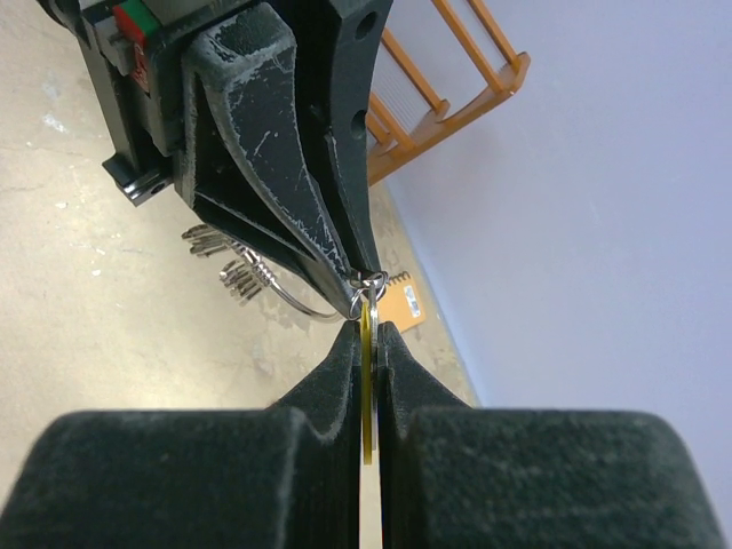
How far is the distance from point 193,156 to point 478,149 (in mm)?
628

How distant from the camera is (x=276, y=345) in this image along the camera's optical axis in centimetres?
54.1

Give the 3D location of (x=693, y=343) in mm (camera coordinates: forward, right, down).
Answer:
(577, 417, 82)

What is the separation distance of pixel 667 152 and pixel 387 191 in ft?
1.350

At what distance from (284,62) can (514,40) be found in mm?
632

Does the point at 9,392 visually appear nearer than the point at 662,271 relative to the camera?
Yes

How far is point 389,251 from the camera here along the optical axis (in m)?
0.735

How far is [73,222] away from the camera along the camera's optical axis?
42.9 centimetres

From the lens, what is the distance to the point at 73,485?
0.100 ft

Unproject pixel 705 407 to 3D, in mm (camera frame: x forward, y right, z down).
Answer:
(588, 439, 169)

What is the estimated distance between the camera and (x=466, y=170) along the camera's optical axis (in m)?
0.714

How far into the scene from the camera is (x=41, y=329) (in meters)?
0.388

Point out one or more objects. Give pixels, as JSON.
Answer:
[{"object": "keyring", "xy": [292, 304]}, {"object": "silver keys", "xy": [232, 275]}, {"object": "yellow tag", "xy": [367, 382]}]

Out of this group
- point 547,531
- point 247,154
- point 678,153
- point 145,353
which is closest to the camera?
point 547,531

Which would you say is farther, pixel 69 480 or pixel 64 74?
pixel 64 74

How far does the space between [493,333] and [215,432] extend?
762 millimetres

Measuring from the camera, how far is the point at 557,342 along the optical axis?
0.693m

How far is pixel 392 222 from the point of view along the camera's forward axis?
765 millimetres
